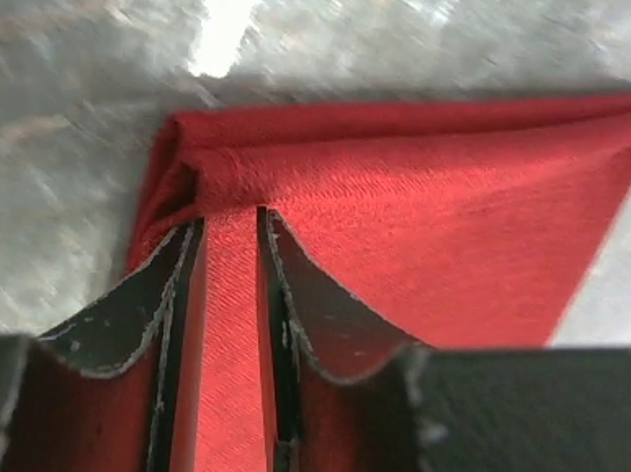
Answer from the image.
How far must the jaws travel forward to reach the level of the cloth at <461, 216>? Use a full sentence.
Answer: The forward distance from the fingertips along the gripper's pointing direction to the cloth at <461, 216> is 41 mm.
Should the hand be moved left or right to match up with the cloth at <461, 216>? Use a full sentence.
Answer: From the hand's current position, the cloth at <461, 216> is to the right.
